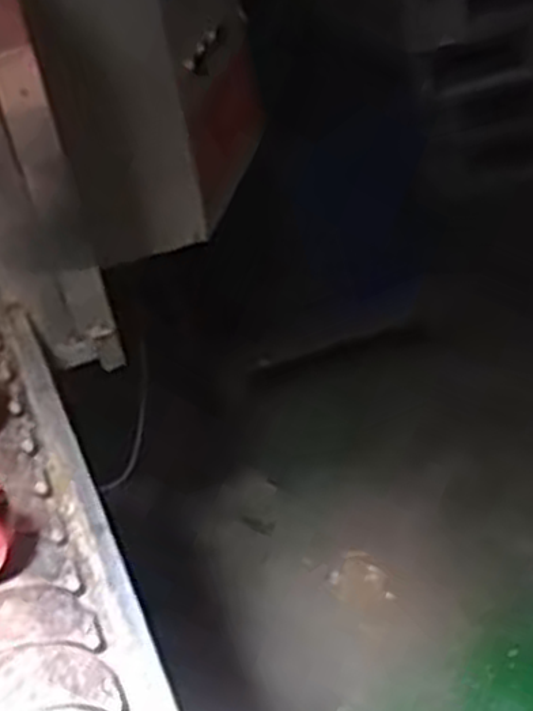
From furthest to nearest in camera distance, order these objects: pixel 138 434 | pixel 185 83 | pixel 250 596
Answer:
pixel 138 434 > pixel 250 596 > pixel 185 83

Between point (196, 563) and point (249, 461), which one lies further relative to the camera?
point (249, 461)

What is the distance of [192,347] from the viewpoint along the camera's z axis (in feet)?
7.36

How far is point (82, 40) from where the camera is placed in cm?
147.6

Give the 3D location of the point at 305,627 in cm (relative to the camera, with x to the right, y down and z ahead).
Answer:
(6.4, 46.1, 172.2)

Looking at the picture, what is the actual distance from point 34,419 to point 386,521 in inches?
38.11

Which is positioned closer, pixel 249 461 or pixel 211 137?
pixel 211 137

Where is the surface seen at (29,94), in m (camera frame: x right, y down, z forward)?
(-0.253, -0.278, 1.215)

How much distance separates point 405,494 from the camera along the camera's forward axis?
2.00 meters

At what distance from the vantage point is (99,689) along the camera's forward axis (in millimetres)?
835

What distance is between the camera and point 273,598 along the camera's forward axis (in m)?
1.78

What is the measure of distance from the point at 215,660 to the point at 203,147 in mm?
800

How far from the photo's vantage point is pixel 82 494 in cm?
103.1

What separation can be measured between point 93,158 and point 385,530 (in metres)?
0.85

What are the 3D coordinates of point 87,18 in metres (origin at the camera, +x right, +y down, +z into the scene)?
(-0.226, -0.431, 1.455)

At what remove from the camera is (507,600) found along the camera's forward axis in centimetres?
187.1

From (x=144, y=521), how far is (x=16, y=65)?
87.1 cm

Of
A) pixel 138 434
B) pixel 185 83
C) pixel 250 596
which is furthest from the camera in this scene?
pixel 138 434

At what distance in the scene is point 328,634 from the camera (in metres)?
1.70

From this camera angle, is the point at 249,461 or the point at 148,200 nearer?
the point at 148,200

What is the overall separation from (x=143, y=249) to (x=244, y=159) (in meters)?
0.21

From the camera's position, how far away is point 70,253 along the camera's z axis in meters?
1.34

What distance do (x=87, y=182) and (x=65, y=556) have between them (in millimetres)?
786
